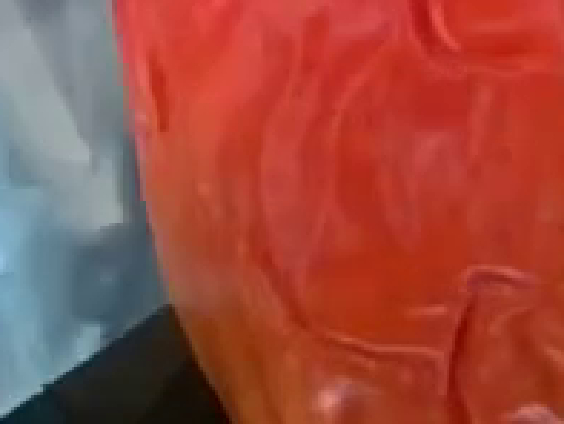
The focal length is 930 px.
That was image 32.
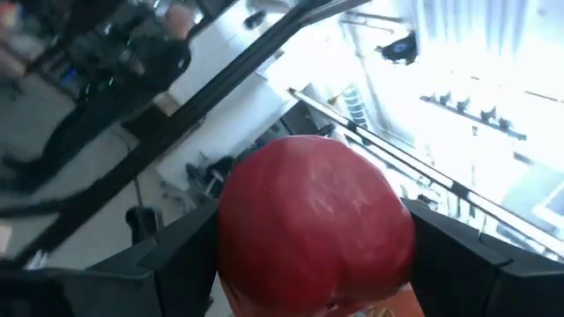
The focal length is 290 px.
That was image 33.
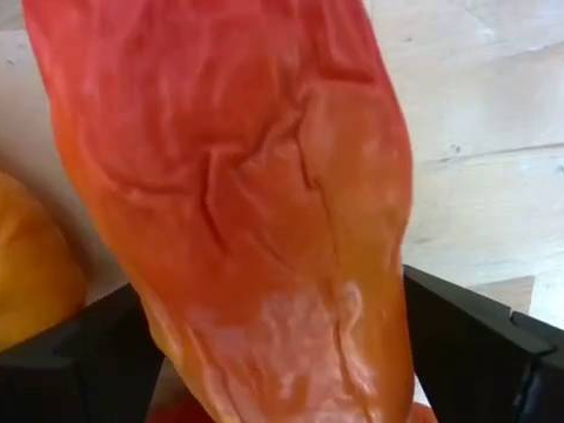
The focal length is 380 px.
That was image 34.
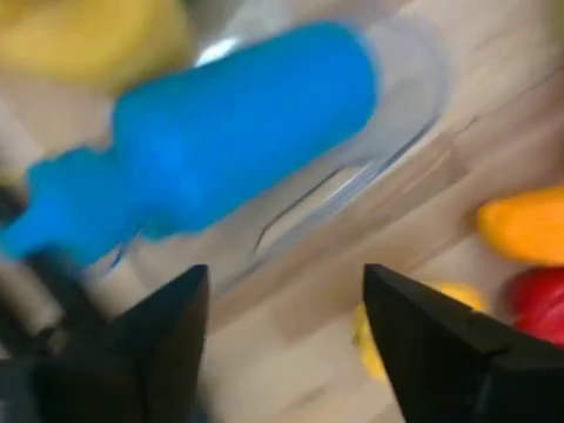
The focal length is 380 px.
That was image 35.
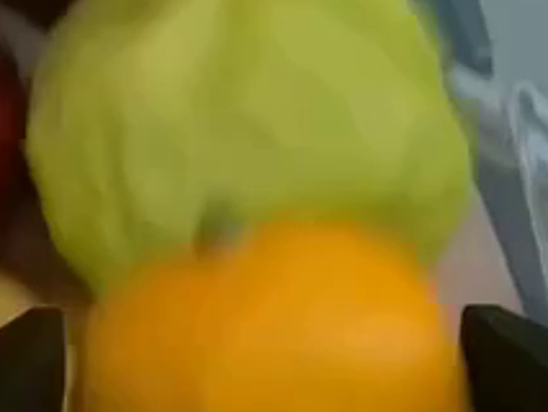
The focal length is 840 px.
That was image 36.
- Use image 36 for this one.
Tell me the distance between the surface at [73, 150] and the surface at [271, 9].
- about 0.03 metres
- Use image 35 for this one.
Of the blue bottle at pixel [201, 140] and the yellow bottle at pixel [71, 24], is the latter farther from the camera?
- nope
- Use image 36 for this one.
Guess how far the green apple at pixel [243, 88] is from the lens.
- about 0.11 metres
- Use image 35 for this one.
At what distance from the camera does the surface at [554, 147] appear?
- about 0.30 metres
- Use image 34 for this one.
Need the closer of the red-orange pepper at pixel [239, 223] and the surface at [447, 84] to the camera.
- the red-orange pepper at pixel [239, 223]
